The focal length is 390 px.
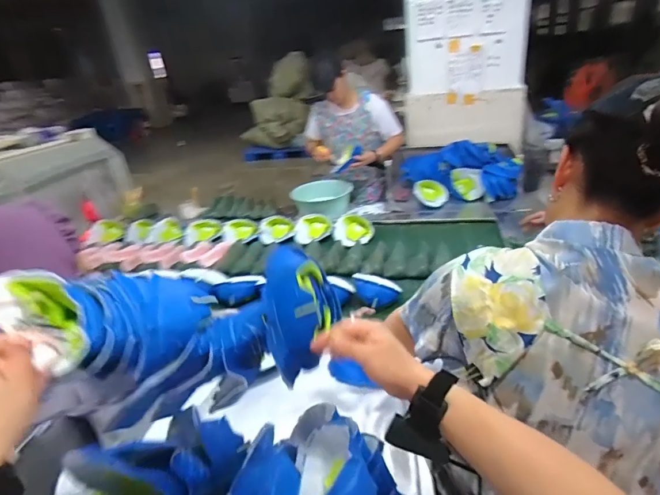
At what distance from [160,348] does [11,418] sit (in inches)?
7.55

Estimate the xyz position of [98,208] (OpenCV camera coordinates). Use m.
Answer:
(-1.222, -0.207, 2.218)

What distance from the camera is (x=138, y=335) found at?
0.51 metres

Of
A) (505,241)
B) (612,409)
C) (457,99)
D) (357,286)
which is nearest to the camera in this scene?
(612,409)

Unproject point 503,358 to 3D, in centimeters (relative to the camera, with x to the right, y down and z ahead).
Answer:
(22.3, 14.2, 47.6)

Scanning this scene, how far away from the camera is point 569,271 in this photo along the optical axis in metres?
0.47

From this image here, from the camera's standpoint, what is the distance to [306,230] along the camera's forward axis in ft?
6.23

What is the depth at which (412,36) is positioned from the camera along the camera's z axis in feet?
7.48

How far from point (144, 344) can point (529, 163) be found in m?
2.55

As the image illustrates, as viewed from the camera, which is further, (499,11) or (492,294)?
(499,11)

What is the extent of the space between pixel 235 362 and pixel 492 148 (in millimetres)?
2128

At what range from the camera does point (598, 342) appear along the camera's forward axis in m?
0.44

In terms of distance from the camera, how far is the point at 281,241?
1850 millimetres

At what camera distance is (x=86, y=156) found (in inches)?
84.09

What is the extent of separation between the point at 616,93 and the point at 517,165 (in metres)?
1.64

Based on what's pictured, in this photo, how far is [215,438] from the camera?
76.4 cm

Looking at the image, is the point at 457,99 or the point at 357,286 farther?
the point at 457,99

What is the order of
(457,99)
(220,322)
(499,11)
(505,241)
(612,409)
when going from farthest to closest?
(457,99) → (499,11) → (505,241) → (220,322) → (612,409)

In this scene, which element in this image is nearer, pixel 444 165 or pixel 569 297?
pixel 569 297

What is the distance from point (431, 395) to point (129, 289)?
0.42 metres

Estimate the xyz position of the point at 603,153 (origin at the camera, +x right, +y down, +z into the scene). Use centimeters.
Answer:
(36.7, -12.7, 48.5)

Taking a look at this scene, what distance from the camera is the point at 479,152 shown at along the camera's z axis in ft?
7.21

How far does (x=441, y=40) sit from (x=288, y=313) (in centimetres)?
222.8
